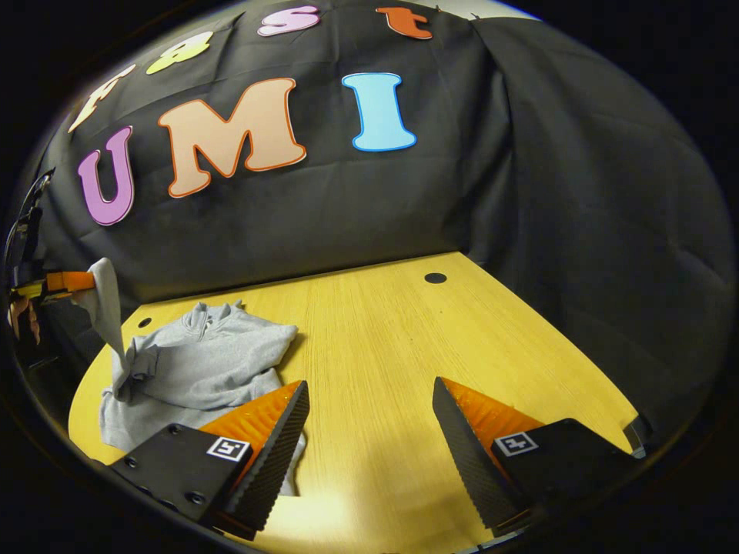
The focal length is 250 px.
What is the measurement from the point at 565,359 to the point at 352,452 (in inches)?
14.29

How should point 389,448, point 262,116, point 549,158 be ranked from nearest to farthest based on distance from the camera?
point 389,448 < point 262,116 < point 549,158

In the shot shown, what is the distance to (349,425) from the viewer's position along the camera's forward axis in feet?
0.901

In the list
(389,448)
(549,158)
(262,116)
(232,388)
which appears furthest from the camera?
(549,158)

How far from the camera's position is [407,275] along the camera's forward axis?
0.661 metres

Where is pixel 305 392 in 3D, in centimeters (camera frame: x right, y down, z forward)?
(-4.0, 8.1, 13.5)

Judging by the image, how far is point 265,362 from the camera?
360 mm

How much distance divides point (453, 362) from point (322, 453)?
0.819 feet

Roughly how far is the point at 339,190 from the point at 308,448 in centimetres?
63.3

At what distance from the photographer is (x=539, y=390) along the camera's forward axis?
260mm

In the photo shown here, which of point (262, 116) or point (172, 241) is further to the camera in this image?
point (172, 241)

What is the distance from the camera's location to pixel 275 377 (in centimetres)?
34.0

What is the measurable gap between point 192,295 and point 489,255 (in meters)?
1.025

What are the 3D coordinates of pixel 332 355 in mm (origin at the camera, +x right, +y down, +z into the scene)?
(-66, 155, 413)

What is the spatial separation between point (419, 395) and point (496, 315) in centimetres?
25.3

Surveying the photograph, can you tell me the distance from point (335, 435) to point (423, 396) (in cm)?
13.7

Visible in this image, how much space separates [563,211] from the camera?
0.571 m

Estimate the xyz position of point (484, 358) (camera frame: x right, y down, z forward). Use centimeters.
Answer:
(18.6, 14.9, 35.0)

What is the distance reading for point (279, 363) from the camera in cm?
39.9

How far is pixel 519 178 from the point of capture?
680 millimetres

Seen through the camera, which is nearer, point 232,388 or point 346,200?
point 232,388

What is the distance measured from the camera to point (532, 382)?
0.909 ft

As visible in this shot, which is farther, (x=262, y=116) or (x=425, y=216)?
(x=425, y=216)
